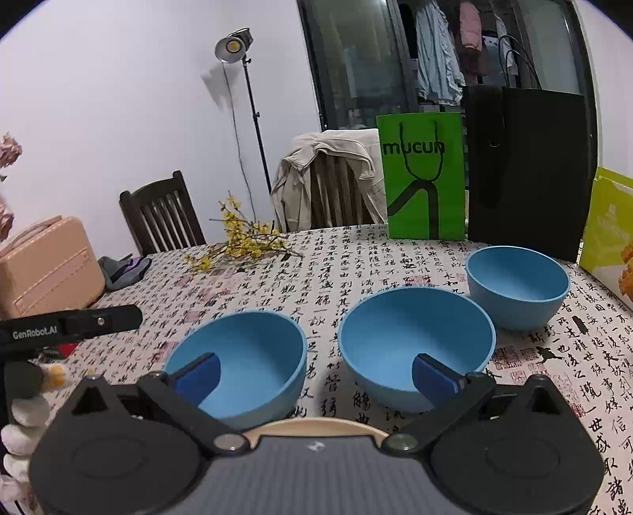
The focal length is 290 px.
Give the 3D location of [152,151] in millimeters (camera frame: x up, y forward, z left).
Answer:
(613, 1087, 747)

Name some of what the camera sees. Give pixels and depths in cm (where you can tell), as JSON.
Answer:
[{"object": "green paper bag", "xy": [425, 178], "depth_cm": 55.9}, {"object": "pink case", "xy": [44, 266]}, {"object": "black bag", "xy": [526, 170], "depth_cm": 43.2}, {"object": "yellow-green box", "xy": [609, 230]}]

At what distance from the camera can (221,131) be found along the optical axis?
168.7 cm

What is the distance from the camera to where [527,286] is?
366 millimetres

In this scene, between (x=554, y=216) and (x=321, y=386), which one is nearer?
(x=321, y=386)

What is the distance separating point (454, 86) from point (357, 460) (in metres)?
2.818

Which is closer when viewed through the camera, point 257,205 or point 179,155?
point 179,155

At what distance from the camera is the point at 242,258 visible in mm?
703

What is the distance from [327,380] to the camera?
33.0cm

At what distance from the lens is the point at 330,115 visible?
6.026 ft

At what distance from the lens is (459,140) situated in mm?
487

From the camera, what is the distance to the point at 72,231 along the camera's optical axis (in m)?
0.558

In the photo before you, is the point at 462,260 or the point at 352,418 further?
the point at 462,260

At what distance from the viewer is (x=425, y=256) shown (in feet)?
1.836

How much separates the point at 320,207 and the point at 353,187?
191mm

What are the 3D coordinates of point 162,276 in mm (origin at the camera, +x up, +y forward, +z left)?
(28, 710, 411)

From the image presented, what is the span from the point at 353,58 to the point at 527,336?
2.142m

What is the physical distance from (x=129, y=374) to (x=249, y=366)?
21.8 centimetres
